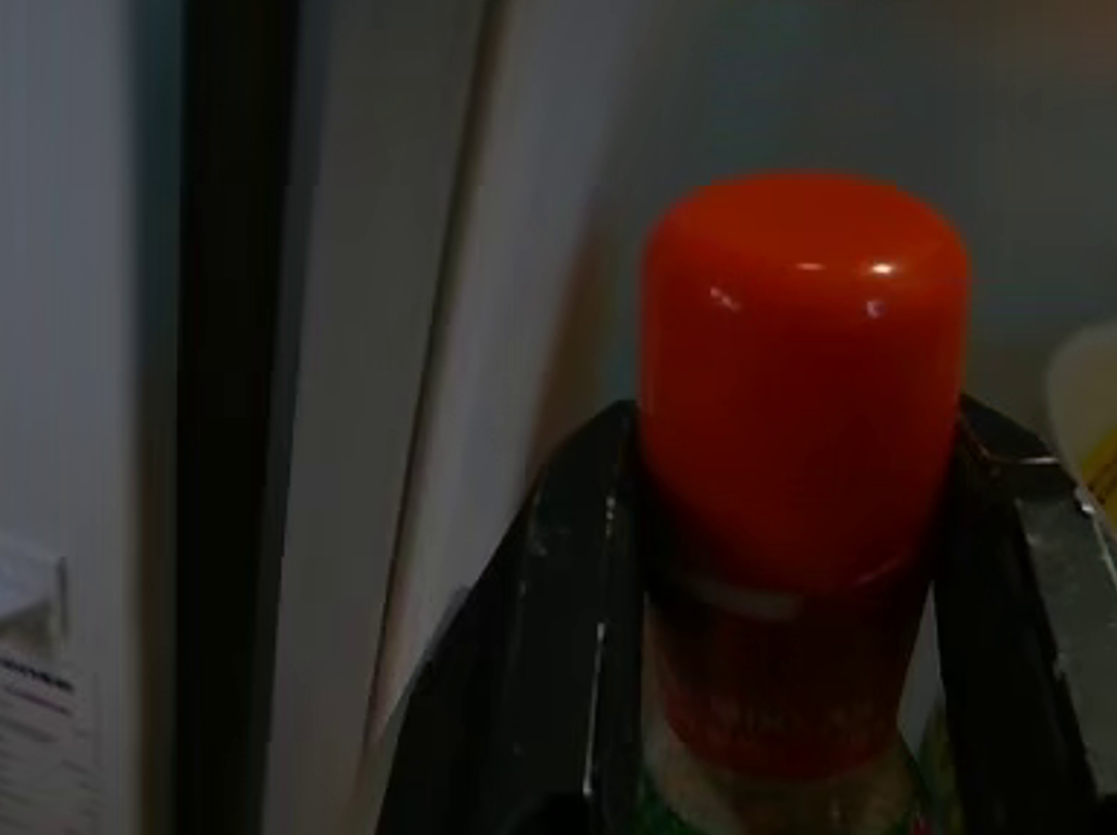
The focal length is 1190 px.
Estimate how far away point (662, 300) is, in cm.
8.4
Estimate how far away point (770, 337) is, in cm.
7.8
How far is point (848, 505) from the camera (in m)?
0.082
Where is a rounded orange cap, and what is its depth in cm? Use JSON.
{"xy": [805, 297], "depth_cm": 7.7}
